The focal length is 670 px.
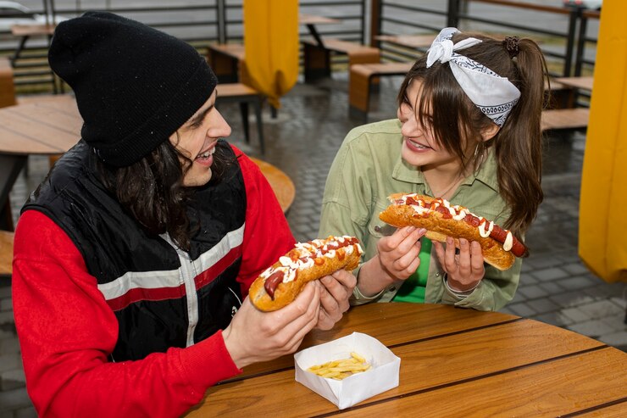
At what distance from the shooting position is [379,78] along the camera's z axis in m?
12.3

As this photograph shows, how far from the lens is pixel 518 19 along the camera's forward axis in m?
21.1

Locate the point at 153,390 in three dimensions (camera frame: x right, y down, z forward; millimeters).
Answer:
(-414, 470, 1735)

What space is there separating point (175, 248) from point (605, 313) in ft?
12.2

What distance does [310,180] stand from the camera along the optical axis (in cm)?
732

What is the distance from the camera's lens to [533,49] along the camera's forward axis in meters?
2.61

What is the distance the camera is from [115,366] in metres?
1.78

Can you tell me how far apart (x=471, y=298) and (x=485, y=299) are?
9 cm

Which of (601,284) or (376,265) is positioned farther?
(601,284)

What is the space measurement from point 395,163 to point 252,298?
3.81ft

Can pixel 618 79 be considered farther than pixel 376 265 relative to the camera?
Yes

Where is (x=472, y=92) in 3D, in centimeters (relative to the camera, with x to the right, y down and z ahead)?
(58, -42, 244)

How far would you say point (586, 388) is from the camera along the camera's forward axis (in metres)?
2.00

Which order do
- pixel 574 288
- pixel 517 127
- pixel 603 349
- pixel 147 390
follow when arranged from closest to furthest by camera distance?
1. pixel 147 390
2. pixel 603 349
3. pixel 517 127
4. pixel 574 288

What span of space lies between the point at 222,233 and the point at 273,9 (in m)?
5.56

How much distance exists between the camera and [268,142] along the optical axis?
880 cm

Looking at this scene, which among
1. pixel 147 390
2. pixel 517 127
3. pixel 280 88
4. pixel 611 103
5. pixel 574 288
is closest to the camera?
pixel 147 390

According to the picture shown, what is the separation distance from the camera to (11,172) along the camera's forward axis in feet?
16.2

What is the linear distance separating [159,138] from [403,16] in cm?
2105

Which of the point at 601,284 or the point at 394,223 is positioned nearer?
the point at 394,223

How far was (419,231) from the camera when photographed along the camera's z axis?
226 cm

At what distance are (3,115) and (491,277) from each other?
14.6 feet

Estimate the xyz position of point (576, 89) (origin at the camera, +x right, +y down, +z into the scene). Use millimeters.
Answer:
(3329, -1512, 8469)
